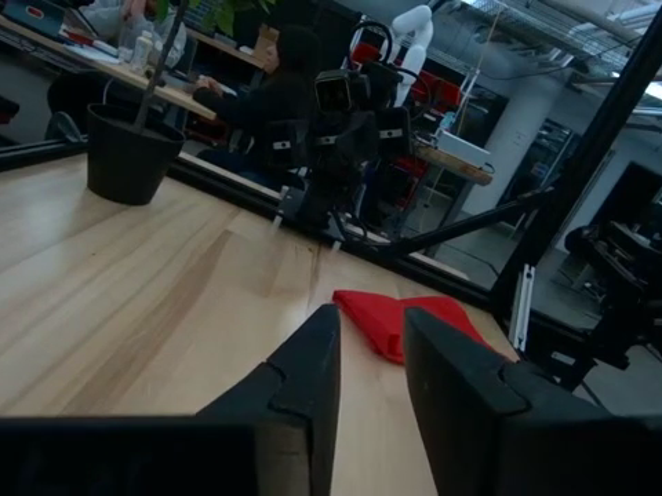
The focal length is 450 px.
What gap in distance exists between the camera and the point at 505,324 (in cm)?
79.9

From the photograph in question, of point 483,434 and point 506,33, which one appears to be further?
point 506,33

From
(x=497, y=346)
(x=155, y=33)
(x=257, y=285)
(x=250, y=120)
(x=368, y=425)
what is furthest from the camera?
(x=155, y=33)

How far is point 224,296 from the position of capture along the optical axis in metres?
0.472

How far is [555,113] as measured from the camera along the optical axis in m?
5.335

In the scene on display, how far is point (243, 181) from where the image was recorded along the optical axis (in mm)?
864

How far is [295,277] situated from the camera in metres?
0.592

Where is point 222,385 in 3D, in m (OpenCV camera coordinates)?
(-0.086, 0.109, 0.351)

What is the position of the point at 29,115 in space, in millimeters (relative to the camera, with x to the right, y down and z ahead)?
(-1975, -871, 2907)

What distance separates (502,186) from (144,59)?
4.396 meters

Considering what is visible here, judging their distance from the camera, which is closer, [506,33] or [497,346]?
[497,346]

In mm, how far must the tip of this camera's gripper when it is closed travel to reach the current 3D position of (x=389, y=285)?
615

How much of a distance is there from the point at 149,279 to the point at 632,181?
6.101 meters

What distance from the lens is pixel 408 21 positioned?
2171 millimetres

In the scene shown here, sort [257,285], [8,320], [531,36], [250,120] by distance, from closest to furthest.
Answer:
[8,320] → [257,285] → [250,120] → [531,36]

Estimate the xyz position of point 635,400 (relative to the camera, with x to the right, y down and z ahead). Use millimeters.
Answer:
(1986, 997, 2874)

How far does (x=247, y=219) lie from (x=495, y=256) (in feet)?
9.626

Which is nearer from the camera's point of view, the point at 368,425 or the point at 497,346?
the point at 368,425

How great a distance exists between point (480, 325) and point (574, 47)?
5.452 metres

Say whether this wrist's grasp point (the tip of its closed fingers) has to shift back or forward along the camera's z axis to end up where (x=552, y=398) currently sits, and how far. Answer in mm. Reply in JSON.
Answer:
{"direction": "back", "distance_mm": 47}

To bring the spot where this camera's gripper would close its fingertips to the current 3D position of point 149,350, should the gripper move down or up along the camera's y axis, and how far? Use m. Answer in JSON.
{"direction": "down", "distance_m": 0.061}

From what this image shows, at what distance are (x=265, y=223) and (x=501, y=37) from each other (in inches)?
217.06

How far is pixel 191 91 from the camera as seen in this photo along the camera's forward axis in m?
2.266

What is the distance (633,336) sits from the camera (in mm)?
841

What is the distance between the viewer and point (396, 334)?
497mm

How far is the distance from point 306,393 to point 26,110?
3.611 m

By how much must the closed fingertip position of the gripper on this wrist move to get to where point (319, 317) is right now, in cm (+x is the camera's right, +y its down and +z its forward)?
(-1.3, -0.5, -1.3)
